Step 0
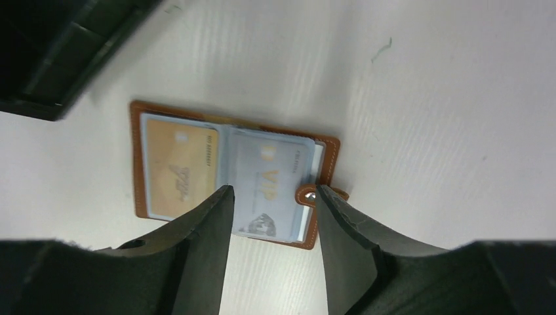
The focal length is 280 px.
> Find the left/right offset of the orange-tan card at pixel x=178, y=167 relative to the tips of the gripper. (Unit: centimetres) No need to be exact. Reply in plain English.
In the left-right direction, the orange-tan card at pixel x=178, y=167 is displaced from the claw by 8 centimeters to the left.
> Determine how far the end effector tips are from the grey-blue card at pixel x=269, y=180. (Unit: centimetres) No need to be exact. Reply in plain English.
The gap between the jaw tips and the grey-blue card at pixel x=269, y=180 is about 7 centimeters.
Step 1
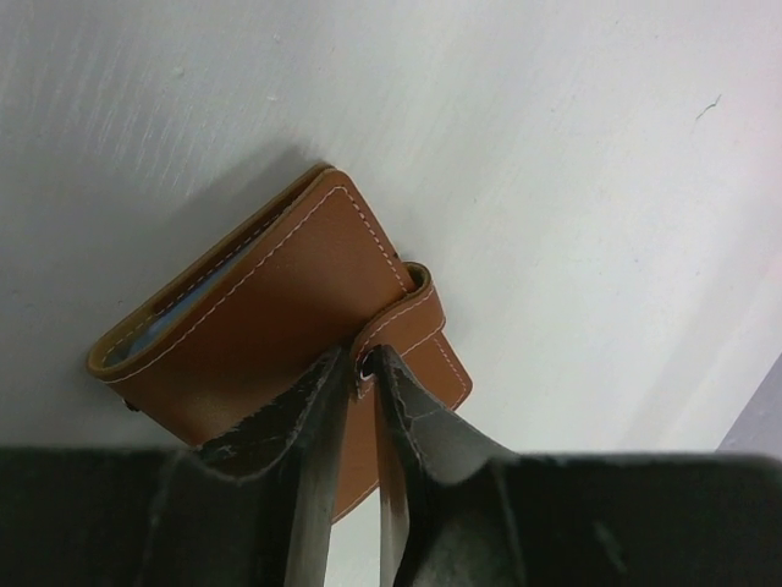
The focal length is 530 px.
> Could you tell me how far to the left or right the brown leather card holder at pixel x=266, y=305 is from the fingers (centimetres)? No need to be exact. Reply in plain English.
The side offset from the fingertips to the brown leather card holder at pixel x=266, y=305 works out to 2 centimeters to the left.
